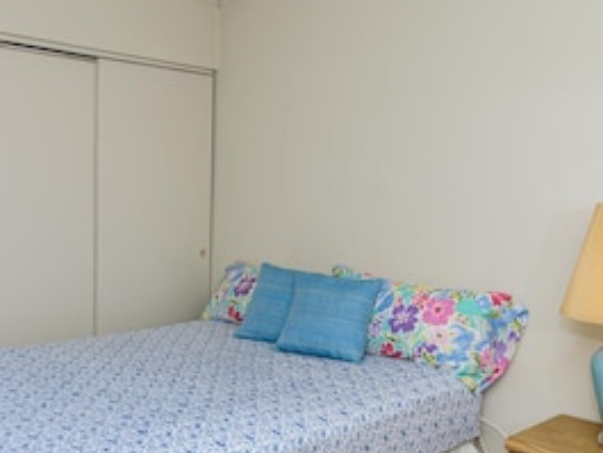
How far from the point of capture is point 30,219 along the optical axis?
321cm

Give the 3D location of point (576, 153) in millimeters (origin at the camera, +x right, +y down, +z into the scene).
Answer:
(981, -262, 2708)

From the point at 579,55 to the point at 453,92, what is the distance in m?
0.49

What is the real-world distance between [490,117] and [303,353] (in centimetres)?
121

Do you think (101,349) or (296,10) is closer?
(101,349)

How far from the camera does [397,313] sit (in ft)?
9.71

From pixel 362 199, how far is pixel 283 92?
30.0 inches

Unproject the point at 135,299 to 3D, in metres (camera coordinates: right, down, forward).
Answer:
(-0.92, 0.40, 3.69)

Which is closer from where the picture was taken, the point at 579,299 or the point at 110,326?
the point at 579,299

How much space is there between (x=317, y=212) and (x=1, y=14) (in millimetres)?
1742

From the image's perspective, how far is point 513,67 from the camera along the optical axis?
2.87 m

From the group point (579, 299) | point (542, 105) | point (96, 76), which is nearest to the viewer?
point (579, 299)

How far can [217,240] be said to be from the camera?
13.1ft

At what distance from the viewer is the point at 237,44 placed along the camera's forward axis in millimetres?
3883

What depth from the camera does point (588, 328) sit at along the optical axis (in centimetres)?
269

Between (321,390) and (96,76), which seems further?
(96,76)

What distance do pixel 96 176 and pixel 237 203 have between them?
81cm

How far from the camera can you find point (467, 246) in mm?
2979

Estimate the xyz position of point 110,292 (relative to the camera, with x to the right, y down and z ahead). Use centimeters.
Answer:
(-102, 35, 357)

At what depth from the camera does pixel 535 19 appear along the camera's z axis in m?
2.81

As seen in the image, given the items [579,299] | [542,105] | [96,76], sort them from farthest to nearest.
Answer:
[96,76] → [542,105] → [579,299]

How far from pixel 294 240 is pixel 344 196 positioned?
15.3 inches

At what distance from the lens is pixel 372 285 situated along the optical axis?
2.96m
